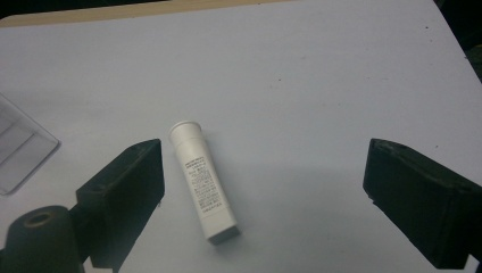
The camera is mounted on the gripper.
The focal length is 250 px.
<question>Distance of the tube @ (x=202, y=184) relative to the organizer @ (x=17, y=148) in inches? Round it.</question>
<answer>9</answer>
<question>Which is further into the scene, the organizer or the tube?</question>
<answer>organizer</answer>
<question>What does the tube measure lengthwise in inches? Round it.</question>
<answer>4</answer>
